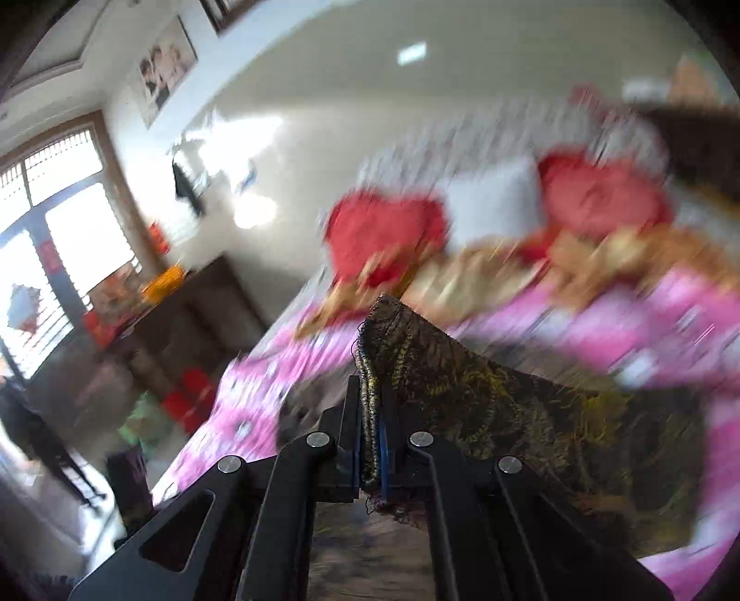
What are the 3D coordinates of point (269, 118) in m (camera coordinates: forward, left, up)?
(1.095, 0.495, 0.939)

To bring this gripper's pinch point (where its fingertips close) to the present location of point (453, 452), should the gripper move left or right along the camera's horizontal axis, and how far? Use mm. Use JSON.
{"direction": "right", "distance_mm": 21}

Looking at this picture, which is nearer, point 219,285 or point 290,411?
point 290,411

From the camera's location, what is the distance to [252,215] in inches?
58.26

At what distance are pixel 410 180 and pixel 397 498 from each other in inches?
35.38

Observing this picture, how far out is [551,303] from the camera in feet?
1.03

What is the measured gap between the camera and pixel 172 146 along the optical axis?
4.426 feet

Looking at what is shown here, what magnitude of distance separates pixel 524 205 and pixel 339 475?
0.76m

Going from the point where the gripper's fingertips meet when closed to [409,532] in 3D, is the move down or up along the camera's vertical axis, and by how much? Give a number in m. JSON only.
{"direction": "down", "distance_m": 0.168}

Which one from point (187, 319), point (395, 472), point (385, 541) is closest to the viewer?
point (395, 472)

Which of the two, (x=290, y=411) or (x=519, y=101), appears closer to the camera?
(x=290, y=411)

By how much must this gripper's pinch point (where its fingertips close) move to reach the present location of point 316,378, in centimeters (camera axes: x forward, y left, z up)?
(26.8, 8.0, -6.3)

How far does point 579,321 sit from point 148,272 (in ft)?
8.91

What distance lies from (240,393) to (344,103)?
1.14m

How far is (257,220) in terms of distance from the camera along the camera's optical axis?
4.886ft

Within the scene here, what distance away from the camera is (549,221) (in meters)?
0.62

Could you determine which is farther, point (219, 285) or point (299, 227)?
point (219, 285)

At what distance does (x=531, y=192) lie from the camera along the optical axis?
2.050 ft

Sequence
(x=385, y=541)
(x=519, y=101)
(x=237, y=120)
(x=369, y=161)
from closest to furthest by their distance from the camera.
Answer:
(x=385, y=541) → (x=519, y=101) → (x=369, y=161) → (x=237, y=120)

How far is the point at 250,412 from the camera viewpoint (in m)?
0.45

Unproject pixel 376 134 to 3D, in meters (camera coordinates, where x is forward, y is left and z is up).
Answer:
(1.002, -0.023, 0.715)

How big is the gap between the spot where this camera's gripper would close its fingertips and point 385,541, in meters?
0.20

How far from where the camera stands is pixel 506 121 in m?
0.64

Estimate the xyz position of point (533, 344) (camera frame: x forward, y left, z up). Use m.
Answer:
(0.268, -0.174, -0.036)

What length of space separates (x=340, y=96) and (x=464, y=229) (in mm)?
830

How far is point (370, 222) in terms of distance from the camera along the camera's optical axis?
2.673 ft

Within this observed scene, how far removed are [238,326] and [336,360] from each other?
1853mm
